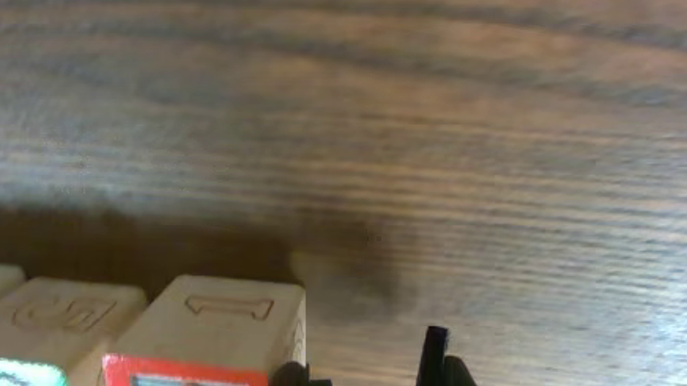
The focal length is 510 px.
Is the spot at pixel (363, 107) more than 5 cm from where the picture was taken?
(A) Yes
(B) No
A
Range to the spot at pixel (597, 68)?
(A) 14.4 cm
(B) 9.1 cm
B
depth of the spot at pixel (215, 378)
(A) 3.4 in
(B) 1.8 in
A
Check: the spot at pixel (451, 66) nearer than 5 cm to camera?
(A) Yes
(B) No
B
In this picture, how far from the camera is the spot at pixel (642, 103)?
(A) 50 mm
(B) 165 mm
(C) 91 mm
C
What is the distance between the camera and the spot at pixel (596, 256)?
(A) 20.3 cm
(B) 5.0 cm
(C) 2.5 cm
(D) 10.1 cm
D
